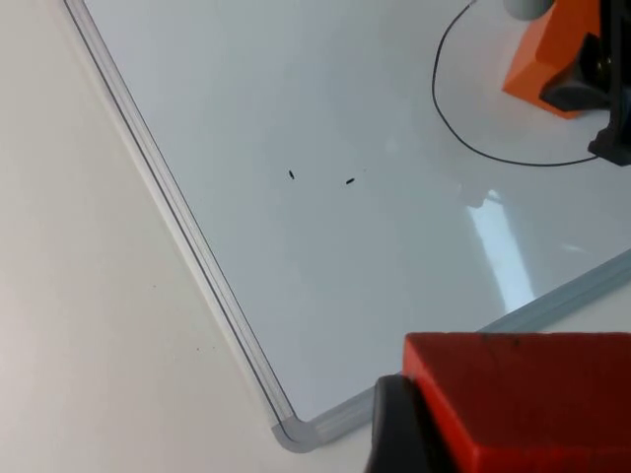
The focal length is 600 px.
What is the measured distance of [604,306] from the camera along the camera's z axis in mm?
402

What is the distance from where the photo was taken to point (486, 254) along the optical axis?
1.295 feet

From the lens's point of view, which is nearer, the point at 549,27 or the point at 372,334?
the point at 549,27

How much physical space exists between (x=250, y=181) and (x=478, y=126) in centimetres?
15.4

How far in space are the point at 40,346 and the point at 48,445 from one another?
62 mm

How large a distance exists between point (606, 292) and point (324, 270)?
187 mm

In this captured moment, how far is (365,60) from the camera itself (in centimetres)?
40.0

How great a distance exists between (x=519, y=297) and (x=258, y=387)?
0.178m

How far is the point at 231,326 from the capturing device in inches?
15.21

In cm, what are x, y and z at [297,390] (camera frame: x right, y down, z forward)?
(-1.4, 9.1, 38.4)

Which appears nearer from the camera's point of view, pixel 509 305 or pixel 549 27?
pixel 549 27

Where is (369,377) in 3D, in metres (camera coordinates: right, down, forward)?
(0.032, 0.083, 0.387)

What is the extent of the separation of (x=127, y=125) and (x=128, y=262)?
0.089 meters

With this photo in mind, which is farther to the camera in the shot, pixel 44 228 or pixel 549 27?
pixel 44 228

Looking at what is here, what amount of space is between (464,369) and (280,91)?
12.57 inches

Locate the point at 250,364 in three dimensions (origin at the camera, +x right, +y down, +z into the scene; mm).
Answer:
(-43, 74, 385)

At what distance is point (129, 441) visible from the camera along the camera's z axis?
0.381 meters

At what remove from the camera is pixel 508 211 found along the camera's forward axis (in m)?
0.397

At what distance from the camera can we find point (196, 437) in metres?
0.383

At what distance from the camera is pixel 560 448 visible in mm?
84

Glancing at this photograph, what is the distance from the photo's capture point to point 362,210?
0.393 meters
